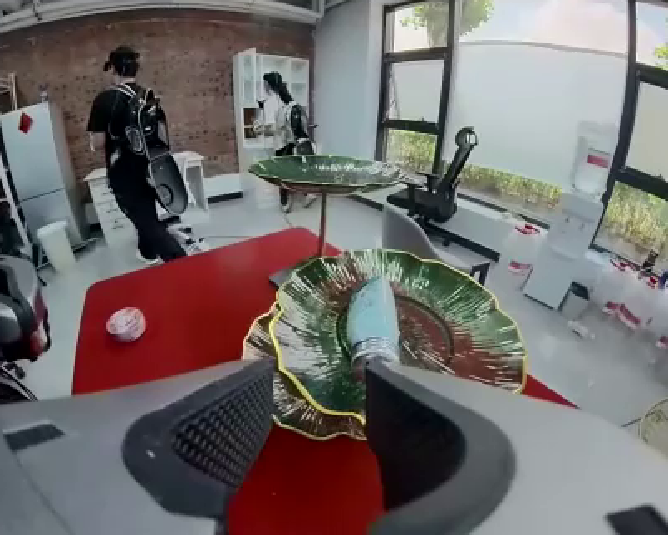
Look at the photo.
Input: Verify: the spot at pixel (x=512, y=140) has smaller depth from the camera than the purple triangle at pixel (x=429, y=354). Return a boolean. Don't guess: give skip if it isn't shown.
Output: skip
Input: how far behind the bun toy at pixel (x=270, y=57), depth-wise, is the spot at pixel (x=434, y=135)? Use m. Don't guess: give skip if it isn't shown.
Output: skip
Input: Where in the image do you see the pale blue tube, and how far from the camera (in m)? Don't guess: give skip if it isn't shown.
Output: (x=369, y=321), 0.18 m
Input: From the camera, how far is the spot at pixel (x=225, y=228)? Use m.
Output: 2.57 m.
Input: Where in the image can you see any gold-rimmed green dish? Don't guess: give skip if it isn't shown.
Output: (x=464, y=314)
